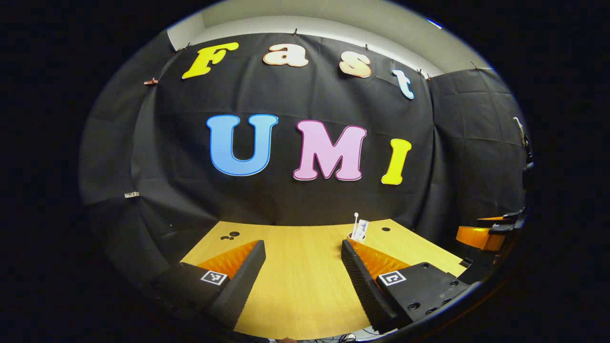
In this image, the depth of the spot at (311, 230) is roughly six hundred ninety-one millimetres.
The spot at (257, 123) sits five hundred thirty-four millimetres from the camera.
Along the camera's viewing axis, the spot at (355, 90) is five hundred fifty-six millimetres out.
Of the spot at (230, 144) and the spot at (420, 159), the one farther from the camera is the spot at (420, 159).
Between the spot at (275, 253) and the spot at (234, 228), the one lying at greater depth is the spot at (234, 228).
